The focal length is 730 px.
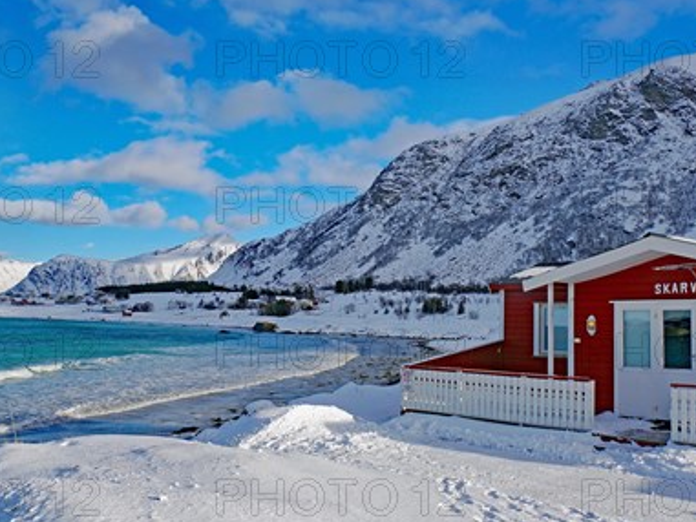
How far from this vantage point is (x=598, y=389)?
44.6 feet

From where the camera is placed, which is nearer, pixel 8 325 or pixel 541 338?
pixel 541 338

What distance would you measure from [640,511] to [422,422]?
6.26m

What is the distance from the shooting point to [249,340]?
5304cm

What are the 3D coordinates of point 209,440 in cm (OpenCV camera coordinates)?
(-246, 321, 1317)

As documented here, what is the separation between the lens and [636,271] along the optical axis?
42.6 ft

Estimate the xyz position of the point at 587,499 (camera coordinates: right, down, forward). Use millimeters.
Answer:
(2852, 2841, 8494)

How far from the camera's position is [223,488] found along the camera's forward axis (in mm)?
7877

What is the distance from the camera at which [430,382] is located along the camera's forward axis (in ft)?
48.7

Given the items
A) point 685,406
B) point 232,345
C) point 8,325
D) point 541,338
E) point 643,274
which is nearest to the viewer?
point 685,406

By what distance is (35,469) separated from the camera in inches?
353

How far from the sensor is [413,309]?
64.7 metres

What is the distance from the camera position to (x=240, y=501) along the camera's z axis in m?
7.36

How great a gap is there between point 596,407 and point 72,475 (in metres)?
9.37

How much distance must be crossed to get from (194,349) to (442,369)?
3157cm

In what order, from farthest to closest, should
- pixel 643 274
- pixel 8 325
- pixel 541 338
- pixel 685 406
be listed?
pixel 8 325 → pixel 541 338 → pixel 643 274 → pixel 685 406

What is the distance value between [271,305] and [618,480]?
67168 millimetres

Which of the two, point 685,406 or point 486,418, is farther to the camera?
point 486,418

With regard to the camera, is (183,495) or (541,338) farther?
(541,338)

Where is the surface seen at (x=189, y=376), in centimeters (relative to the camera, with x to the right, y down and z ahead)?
(-615, 452, 2876)

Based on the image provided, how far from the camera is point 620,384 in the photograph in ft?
43.3

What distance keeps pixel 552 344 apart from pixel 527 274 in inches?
75.6

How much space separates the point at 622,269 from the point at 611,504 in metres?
5.99
